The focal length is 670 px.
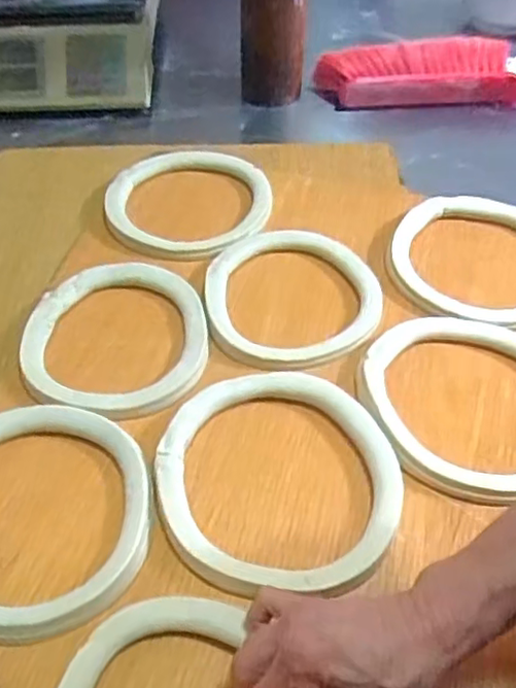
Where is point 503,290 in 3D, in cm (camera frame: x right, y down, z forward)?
(24.2, -5.1, 68.5)

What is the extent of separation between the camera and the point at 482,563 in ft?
1.189

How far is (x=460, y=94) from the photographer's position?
2.960 feet

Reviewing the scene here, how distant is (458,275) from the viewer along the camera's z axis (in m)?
0.699

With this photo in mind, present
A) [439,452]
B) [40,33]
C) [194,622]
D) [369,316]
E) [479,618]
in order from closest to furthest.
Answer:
1. [479,618]
2. [194,622]
3. [439,452]
4. [369,316]
5. [40,33]

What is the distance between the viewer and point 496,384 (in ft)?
1.967

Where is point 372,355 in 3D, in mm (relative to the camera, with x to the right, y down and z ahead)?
(101, 11, 603)

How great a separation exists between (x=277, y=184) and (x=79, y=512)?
17.60 inches

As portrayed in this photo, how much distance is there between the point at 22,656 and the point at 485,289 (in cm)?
53.3

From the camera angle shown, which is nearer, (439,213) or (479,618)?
(479,618)

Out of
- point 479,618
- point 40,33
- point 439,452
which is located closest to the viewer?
point 479,618

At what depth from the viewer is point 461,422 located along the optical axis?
0.564m

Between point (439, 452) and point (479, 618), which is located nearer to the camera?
point (479, 618)

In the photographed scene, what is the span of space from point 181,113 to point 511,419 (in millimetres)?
602

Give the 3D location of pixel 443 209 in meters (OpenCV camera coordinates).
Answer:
(0.198, -0.143, 0.743)

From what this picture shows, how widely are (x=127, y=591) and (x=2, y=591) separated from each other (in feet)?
0.300

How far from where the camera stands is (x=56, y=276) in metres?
0.699

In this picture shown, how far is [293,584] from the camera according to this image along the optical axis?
0.451m

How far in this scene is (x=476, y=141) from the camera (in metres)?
0.886

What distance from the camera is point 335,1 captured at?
44.26 inches

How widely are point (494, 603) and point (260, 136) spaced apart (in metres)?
0.701

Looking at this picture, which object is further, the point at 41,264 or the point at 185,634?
the point at 41,264

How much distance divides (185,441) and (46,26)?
67.8cm
